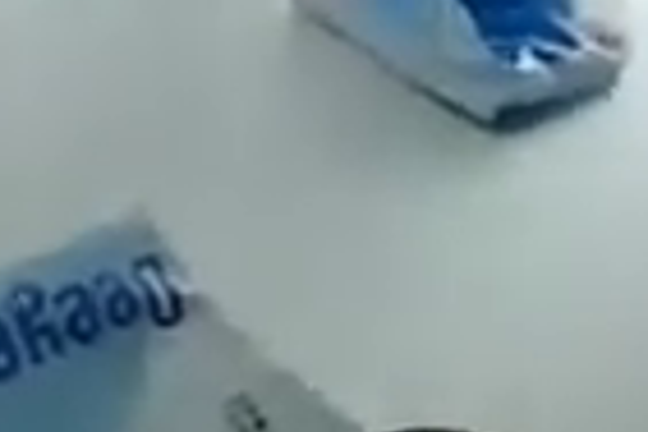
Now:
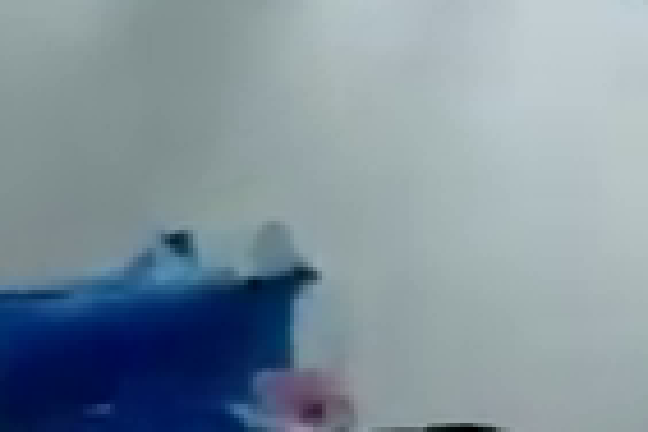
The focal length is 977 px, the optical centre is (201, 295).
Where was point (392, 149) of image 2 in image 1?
out of view
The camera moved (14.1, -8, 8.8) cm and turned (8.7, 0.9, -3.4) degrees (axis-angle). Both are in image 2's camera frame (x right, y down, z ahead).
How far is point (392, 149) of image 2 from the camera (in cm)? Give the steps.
In image 1: out of view, so can't triangulate
Depth ≈ 50.0 cm
